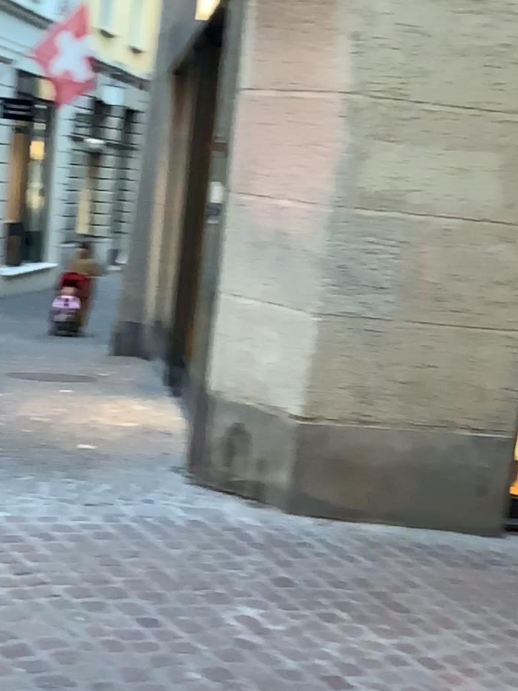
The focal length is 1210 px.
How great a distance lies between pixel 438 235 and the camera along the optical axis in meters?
4.91

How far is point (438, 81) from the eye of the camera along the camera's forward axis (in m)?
4.83

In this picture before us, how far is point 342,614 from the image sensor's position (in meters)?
3.97

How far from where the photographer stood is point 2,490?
4711 mm

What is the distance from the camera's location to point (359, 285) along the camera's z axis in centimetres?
502

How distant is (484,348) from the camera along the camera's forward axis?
4949mm

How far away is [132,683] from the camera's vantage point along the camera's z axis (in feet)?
10.3
